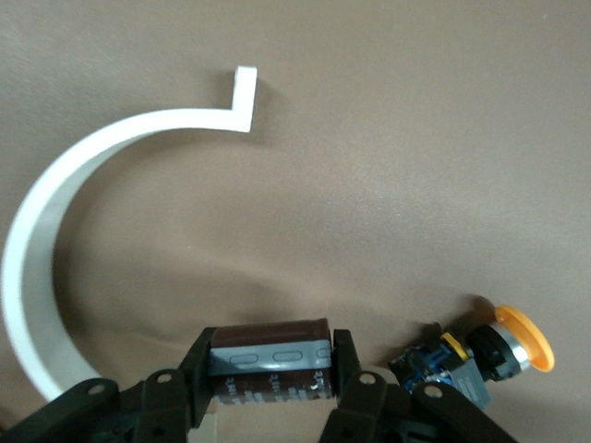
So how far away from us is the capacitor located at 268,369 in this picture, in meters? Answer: 0.132 m
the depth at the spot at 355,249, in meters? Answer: 0.188 m
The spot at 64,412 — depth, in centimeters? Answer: 9.7 cm
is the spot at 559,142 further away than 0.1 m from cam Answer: yep
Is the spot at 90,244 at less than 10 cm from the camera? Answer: nope
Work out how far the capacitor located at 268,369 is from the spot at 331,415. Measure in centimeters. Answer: 4.6 cm
